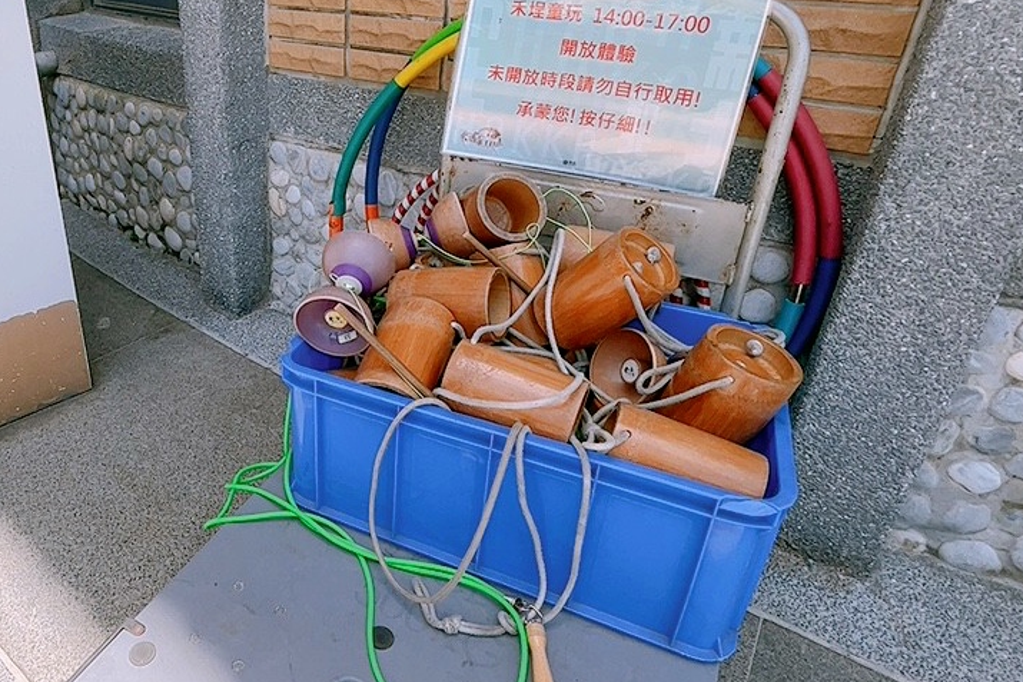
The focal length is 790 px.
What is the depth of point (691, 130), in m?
1.00
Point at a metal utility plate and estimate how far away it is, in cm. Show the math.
Location: (637, 208)
Edge pixels: (442, 162), (740, 242)
Size in the image = √((740 − 442)² + (242 − 162)²) = 309 px
True size ≈ 43.5 cm
Depth = focal length × true size ÷ size in the image = 790 × 43.5 ÷ 309 = 111.2 cm
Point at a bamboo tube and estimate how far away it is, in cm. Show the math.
Location: (688, 452)
Edge pixels: (613, 425), (767, 481)
Size in the image = √((767 − 613)² + (481 − 425)²) = 164 px
True size ≈ 16.9 cm
Depth = focal length × true size ÷ size in the image = 790 × 16.9 ÷ 164 = 81.4 cm
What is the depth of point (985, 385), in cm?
111.5
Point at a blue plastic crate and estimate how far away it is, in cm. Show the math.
Location: (634, 508)
Edge pixels: (295, 435), (763, 568)
Size in the image = √((763 − 295)² + (568 − 435)²) = 487 px
True size ≈ 51.7 cm
Depth = focal length × true size ÷ size in the image = 790 × 51.7 ÷ 487 = 83.9 cm
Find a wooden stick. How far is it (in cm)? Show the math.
Location: (382, 351)
Edge pixels: (334, 303), (428, 396)
Size in the image = √((428 − 334)² + (396 − 303)²) = 132 px
True size ≈ 14.8 cm
Depth = focal length × true size ÷ size in the image = 790 × 14.8 ÷ 132 = 88.6 cm
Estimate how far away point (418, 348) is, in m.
0.91
